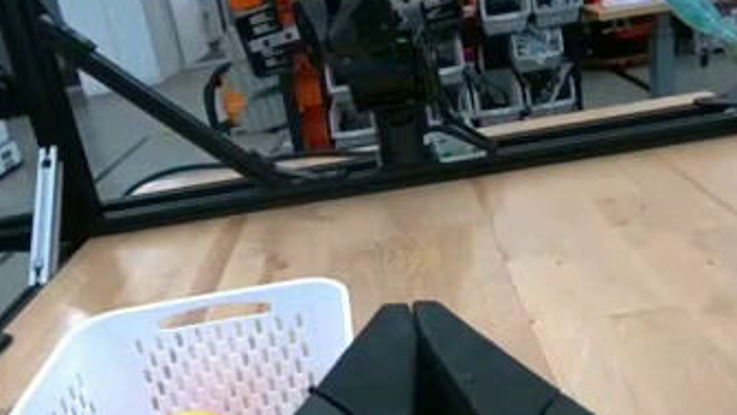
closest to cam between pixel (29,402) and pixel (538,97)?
It's pixel (29,402).
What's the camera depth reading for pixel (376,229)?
Estimated at 634 mm.
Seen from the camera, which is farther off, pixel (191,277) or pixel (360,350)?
Pixel (191,277) is further away.
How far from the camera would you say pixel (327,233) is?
Its depth is about 640 mm.
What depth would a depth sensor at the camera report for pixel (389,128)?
About 726 mm from the camera.
